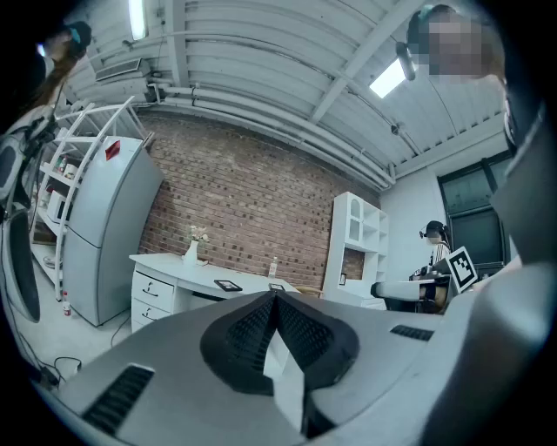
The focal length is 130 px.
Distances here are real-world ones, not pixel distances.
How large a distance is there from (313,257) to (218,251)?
3.698ft

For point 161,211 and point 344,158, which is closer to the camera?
point 161,211

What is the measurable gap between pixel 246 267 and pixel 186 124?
2.048 metres

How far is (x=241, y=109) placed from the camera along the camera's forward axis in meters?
1.308

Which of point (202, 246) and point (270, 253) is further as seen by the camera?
point (270, 253)

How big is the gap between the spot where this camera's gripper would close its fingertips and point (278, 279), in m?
1.370

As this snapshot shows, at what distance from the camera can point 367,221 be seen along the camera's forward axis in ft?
5.530

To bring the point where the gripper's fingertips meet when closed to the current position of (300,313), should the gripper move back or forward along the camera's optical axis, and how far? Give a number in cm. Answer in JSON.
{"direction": "back", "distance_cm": 3.9}

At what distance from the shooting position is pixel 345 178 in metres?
2.060

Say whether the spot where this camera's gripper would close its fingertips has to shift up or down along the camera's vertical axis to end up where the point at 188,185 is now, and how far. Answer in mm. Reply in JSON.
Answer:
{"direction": "up", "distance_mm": 456}

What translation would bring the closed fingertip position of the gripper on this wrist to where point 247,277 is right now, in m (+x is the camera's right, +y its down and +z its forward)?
(-0.282, 0.444, 0.990)

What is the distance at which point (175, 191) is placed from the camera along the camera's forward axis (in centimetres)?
120.0

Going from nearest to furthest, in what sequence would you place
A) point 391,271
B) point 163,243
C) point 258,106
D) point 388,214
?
point 163,243 < point 258,106 < point 391,271 < point 388,214

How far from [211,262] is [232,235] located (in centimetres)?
35.7

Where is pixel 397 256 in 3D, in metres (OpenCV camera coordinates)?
(1.913, 0.565, 1.652)

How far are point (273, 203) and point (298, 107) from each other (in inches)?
56.63

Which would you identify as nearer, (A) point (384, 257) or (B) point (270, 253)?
(B) point (270, 253)

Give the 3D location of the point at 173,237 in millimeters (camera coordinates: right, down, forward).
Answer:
(-1068, 162, 1128)

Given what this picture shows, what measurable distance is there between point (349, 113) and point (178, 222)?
2564 mm

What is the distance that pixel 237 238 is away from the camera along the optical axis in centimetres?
134.4

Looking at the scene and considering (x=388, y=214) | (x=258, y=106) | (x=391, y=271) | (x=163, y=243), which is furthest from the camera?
(x=388, y=214)

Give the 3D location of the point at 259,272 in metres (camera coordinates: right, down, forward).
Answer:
(-0.201, 0.548, 1.358)

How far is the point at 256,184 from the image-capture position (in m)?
1.517

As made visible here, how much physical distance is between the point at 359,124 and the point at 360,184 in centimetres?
107.3

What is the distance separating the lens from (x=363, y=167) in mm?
1834

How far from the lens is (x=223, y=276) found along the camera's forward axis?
0.921 metres

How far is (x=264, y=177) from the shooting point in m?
1.565
